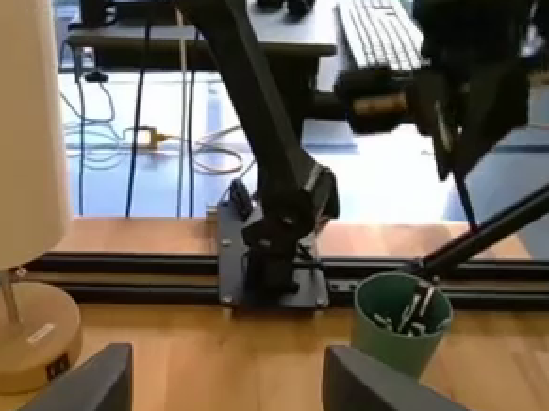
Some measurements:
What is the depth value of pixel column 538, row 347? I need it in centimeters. 71.7 cm
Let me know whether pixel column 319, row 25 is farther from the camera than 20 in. yes
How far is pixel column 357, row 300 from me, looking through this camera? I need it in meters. 0.573 m
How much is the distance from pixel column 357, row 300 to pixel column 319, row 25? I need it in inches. 26.4 in
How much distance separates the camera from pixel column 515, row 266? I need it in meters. 0.805 m
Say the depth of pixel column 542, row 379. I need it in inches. 26.6 in
